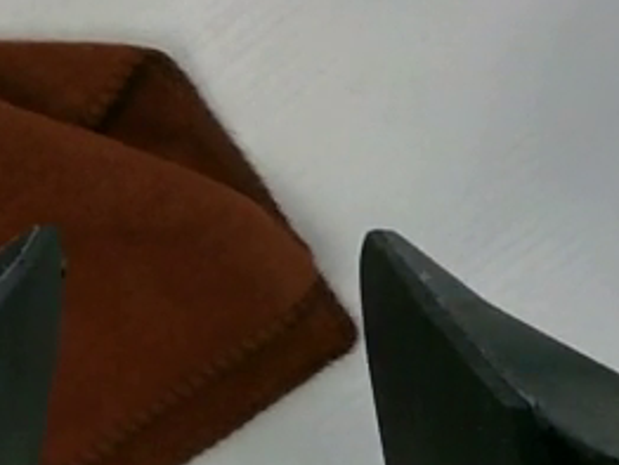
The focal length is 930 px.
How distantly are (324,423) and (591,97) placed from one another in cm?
12.7

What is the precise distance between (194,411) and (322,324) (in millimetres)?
46

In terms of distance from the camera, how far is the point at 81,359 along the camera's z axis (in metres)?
0.274

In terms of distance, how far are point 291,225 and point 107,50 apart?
3.04 inches

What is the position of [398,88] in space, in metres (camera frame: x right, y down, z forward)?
(0.027, -0.044, 0.285)

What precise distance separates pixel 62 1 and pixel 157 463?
144mm

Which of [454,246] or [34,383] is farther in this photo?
[454,246]

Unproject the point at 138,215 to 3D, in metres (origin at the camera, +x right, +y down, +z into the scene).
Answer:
(-0.050, -0.005, 0.267)

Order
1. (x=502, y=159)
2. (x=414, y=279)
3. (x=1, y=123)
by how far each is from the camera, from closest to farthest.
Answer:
(x=414, y=279) → (x=1, y=123) → (x=502, y=159)

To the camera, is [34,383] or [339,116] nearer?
[34,383]

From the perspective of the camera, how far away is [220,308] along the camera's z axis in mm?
273

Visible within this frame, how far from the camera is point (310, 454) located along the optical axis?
0.290 meters

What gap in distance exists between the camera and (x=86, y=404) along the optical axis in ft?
0.906

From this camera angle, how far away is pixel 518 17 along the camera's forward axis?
28.5 centimetres

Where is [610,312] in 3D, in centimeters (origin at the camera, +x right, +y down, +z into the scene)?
(9.0, 2.3, 29.2)

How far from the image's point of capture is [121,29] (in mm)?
279

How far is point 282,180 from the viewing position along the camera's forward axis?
284mm

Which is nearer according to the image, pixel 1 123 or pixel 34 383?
pixel 34 383

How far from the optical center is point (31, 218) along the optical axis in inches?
10.63

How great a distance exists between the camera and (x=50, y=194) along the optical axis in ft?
0.882

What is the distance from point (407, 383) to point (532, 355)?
0.023 meters

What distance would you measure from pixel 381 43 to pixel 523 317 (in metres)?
0.093

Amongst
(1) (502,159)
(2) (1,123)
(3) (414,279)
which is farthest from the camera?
(1) (502,159)
